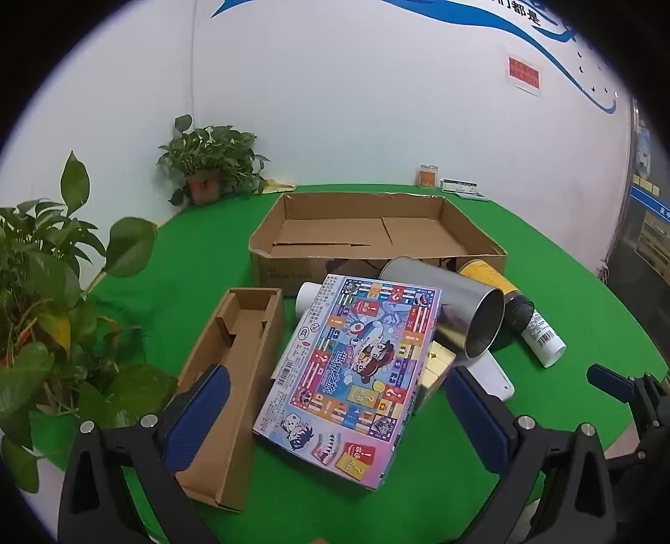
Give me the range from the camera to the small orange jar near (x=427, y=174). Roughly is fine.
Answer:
about 944 millimetres
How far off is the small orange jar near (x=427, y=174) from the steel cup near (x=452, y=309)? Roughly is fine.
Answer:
about 936 millimetres
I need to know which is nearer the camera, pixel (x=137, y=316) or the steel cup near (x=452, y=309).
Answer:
the steel cup near (x=452, y=309)
